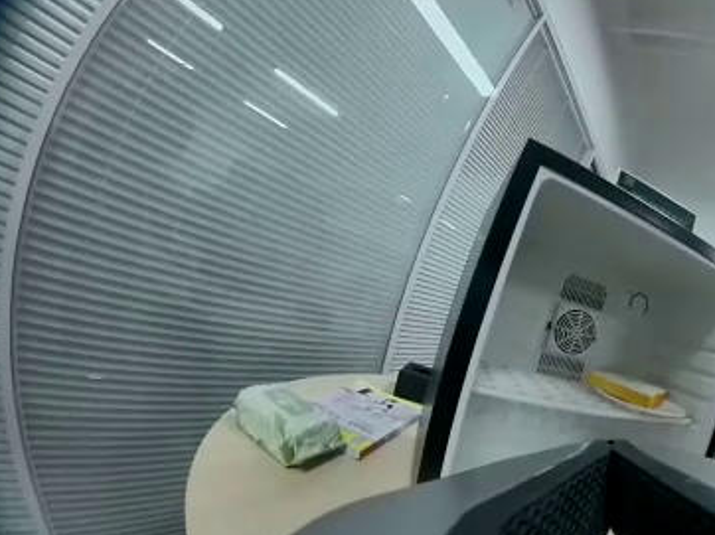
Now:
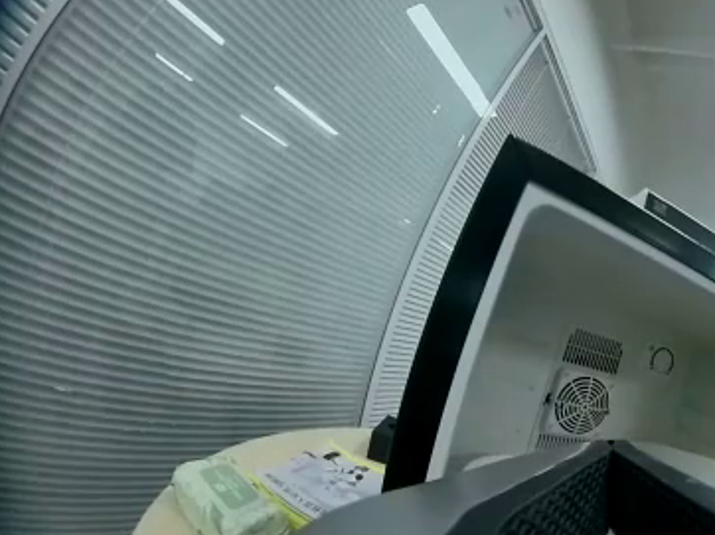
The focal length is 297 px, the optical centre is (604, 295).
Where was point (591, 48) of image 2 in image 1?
[589, 31]
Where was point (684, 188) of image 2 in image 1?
[679, 166]
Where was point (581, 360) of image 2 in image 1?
[575, 298]
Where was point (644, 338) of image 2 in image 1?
[625, 284]
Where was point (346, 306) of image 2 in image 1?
[369, 270]
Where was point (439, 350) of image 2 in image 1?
[493, 254]
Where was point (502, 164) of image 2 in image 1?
[527, 155]
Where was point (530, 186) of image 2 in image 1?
[541, 169]
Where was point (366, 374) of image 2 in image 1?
[386, 330]
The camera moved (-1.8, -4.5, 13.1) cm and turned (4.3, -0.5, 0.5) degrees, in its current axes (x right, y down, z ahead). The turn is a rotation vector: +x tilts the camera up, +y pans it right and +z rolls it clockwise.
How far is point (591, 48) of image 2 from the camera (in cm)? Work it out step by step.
Same point in image 1: (589, 31)
Lens distortion: too large to triangulate
Estimated depth: about 158.7 cm
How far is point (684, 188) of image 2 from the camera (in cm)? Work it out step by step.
Same point in image 1: (679, 166)
Lens distortion: too large to triangulate
Estimated depth: about 301.7 cm
